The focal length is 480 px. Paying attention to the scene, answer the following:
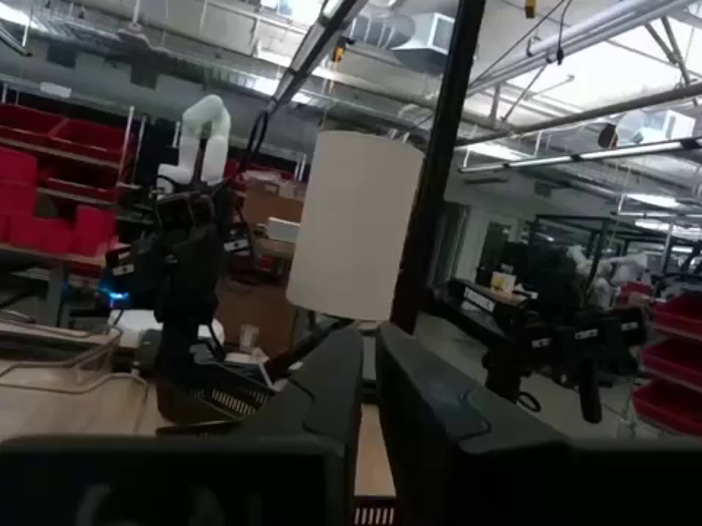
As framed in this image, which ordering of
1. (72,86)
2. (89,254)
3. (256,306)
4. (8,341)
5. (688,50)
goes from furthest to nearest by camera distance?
(72,86)
(688,50)
(256,306)
(89,254)
(8,341)

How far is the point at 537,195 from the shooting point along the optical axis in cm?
501.3

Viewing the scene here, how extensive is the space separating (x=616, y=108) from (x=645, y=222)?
1313mm

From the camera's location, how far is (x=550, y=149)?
4.926 metres

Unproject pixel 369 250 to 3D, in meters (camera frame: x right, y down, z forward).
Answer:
(0.025, -0.017, 0.674)

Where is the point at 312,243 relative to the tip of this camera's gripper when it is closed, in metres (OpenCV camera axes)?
(-0.062, -0.048, 0.570)

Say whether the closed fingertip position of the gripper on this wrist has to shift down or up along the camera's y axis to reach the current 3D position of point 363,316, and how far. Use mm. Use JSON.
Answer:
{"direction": "down", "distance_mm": 55}

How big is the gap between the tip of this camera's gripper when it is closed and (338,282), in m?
0.554

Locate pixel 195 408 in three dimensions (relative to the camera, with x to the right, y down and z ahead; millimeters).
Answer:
(-205, 191, 610)

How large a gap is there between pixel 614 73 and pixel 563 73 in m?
0.392

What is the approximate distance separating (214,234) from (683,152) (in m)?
5.276

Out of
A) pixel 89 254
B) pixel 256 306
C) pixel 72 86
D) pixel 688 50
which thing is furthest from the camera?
pixel 72 86

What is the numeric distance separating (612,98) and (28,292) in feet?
15.909

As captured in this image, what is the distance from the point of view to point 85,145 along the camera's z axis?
9.841ft

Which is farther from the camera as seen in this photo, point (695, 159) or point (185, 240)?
point (695, 159)

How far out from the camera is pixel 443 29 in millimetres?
3695

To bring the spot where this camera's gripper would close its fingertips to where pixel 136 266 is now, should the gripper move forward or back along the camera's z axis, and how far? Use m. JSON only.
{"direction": "forward", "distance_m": 0.442}

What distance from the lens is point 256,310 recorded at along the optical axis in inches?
93.94

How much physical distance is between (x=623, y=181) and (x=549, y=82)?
140.1cm

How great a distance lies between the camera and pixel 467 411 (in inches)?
2.63

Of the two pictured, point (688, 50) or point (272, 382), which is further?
point (688, 50)

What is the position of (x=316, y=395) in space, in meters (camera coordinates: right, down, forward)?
(-0.005, 0.020, 0.070)

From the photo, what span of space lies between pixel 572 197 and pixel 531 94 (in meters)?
1.192

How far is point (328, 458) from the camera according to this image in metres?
0.035

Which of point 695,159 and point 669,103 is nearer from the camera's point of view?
point 669,103

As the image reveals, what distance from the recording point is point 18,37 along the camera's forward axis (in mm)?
3909

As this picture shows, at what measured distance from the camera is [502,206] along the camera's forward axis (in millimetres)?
5021
